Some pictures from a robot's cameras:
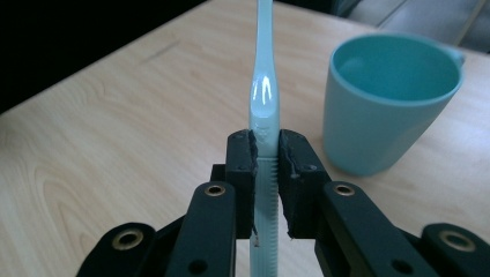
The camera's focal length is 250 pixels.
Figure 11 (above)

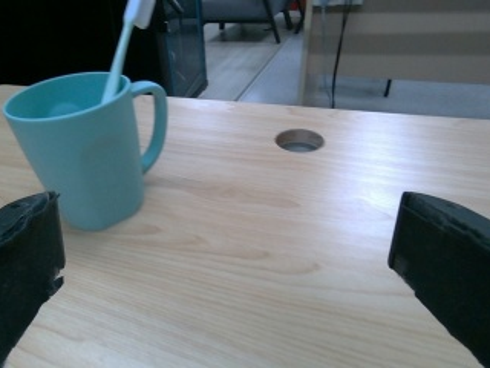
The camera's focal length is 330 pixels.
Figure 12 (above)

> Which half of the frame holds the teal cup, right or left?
left
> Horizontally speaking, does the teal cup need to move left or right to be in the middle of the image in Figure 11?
left
